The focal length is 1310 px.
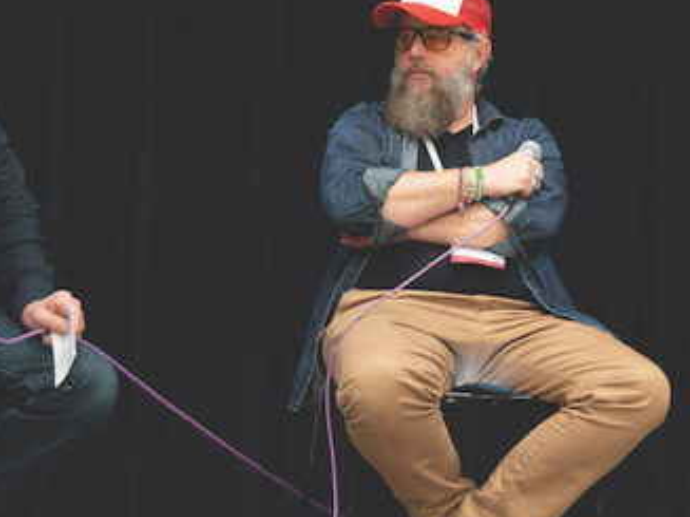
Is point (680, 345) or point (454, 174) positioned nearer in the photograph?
point (454, 174)

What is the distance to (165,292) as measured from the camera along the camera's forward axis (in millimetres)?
3354

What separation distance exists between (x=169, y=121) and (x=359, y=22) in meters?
0.56

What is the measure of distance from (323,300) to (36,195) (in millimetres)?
954

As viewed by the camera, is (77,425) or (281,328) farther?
(281,328)

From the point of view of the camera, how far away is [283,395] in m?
3.41

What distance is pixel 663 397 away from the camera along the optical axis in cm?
243

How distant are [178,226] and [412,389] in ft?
3.91

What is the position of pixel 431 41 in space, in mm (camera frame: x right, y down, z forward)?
(188, -472, 2838)

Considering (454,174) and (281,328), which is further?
(281,328)

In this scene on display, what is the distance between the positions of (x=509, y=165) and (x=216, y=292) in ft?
3.44

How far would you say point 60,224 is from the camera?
3288 mm

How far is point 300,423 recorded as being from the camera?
3.39 meters

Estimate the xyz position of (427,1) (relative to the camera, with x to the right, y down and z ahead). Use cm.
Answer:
(18, -56, 286)

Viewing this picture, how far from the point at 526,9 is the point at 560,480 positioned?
1.53m

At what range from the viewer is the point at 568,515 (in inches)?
137

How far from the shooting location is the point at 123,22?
3.32m

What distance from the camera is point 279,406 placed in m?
3.41

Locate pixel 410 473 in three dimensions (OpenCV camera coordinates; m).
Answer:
(0.12, 0.40, 2.41)

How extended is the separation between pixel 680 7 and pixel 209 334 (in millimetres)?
1549

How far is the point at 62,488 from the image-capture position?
329cm
